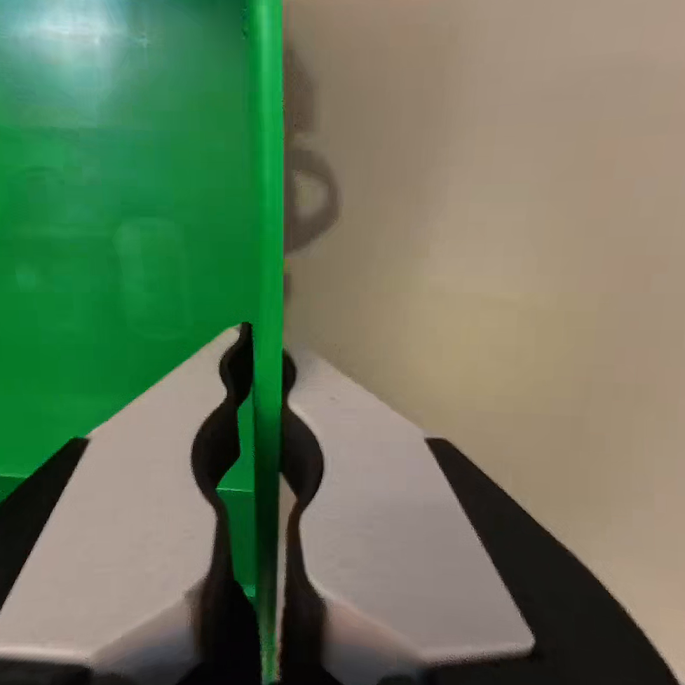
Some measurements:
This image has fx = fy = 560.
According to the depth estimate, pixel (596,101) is 19.0 cm from the camera.
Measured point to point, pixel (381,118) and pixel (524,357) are 10.0 cm apart.
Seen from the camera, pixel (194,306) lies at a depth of 20.0 cm.
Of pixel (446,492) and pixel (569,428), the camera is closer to pixel (446,492).
